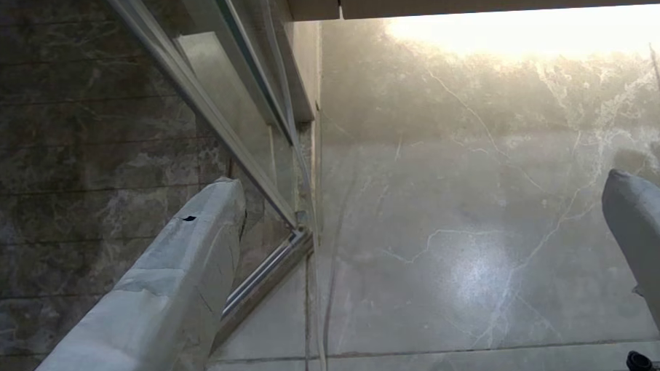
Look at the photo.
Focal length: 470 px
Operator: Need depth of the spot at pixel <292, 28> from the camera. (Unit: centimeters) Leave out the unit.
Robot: 53.6
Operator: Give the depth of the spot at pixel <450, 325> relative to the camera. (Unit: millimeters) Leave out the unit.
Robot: 583
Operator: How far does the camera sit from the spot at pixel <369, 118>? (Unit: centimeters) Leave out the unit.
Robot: 70.4
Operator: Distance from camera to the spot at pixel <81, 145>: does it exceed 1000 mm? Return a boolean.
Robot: False
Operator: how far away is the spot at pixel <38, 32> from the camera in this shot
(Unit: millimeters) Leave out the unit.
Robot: 779
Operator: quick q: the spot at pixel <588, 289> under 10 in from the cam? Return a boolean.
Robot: False
